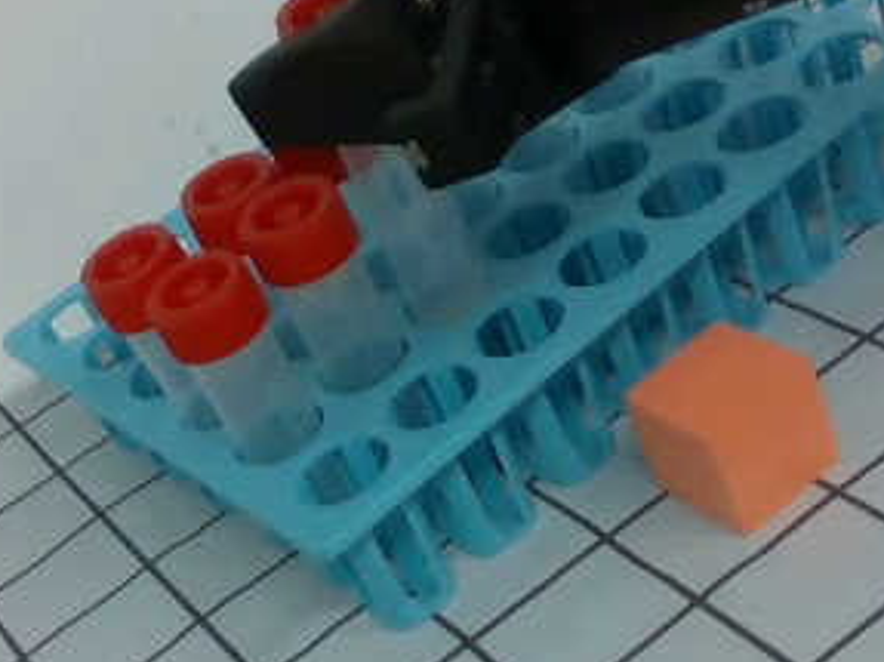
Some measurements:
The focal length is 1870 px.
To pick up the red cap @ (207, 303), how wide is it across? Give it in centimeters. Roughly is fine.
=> Close to 3 cm.
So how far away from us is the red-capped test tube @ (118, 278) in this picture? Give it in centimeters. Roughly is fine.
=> The depth is 52 cm.
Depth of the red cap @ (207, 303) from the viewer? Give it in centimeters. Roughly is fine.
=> Its depth is about 48 cm.
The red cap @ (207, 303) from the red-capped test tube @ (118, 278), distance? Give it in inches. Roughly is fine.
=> Around 2 in, point to point.
